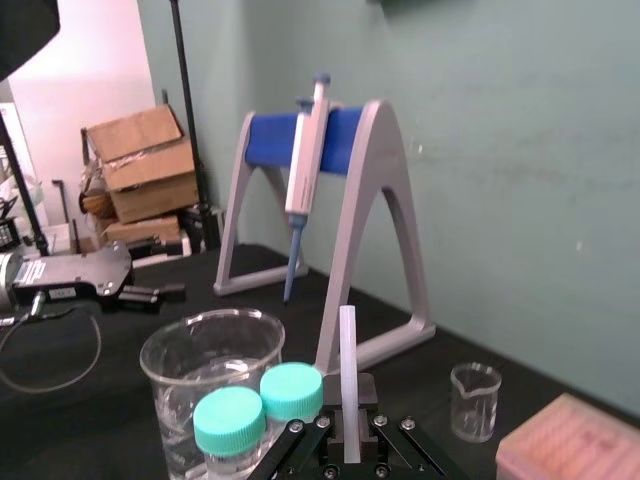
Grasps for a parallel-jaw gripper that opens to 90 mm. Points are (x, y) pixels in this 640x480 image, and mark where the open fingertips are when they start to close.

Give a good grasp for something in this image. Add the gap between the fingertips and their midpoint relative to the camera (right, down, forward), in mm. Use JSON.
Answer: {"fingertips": [[435, 398], [511, 415]], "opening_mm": 61, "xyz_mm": [126, 136, 331]}

